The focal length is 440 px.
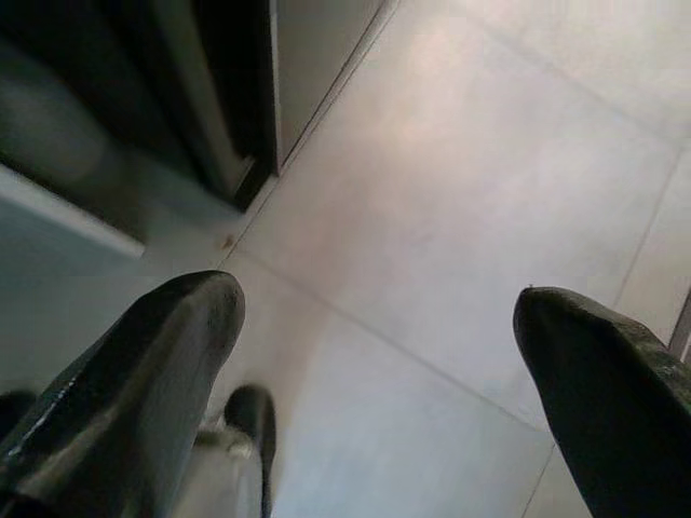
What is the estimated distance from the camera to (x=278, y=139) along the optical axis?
0.565 meters

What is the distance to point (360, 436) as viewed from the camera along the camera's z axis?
62.2 centimetres

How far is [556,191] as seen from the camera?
0.718 metres

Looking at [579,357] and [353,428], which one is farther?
[353,428]

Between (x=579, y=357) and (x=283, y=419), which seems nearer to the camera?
(x=579, y=357)

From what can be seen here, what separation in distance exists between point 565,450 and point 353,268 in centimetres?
57.0

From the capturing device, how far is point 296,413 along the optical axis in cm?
61.6

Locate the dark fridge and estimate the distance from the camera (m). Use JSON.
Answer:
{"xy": [217, 97], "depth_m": 0.388}

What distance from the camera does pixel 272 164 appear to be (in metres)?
0.637

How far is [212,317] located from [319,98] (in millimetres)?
630

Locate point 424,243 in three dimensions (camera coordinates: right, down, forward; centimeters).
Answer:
(12.1, -1.6, 67.4)

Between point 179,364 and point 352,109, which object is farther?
point 352,109

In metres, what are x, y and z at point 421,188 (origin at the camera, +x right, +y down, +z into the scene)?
(0.119, -0.103, 0.688)

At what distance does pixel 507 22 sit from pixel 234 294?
33.35 inches

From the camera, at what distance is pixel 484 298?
0.672m

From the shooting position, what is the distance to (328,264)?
2.138 feet

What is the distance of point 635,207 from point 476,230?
28.8 centimetres

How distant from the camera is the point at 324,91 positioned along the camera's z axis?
2.195ft
